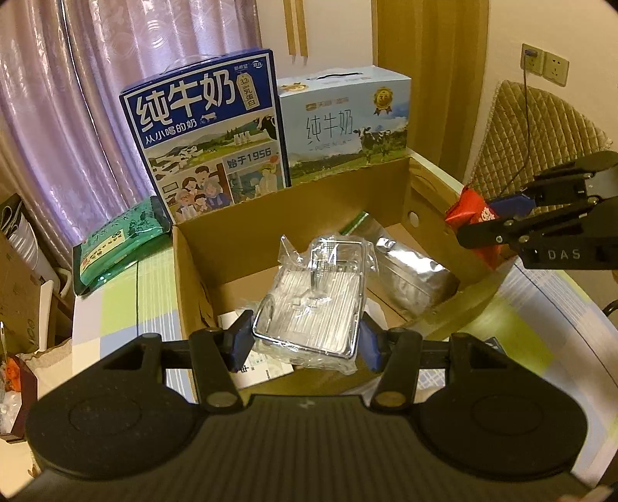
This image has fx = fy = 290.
Distance from the point at (165, 126) to the point at (518, 137)?
Options: 9 cm | 20 cm | 44 cm | 94 cm
Answer: 94 cm
What's the distance to the point at (407, 270) from the camera position?
Options: 17 cm | 8 cm | 34 cm
Answer: 34 cm
Who's farther from the camera here, the point at (231, 152) or the point at (165, 126)?
Options: the point at (231, 152) | the point at (165, 126)
Answer: the point at (231, 152)
From the viewpoint of this shot, is the point at (360, 42) under 30 cm away?
Options: No | Yes
Answer: No
Tell me how far into the scene the point at (234, 289) sits, measured from the camera.
Options: 20 cm | 40 cm
Answer: 40 cm
Depth estimate for the point at (518, 137), please.
Options: 67 cm | 135 cm
Answer: 67 cm
Estimate depth: the point at (221, 124).
Options: 9 cm | 39 cm | 18 cm | 4 cm
Answer: 39 cm
Determine the distance from the point at (234, 289) to the point at (360, 42).
Options: 40 cm | 57 cm
Answer: 57 cm
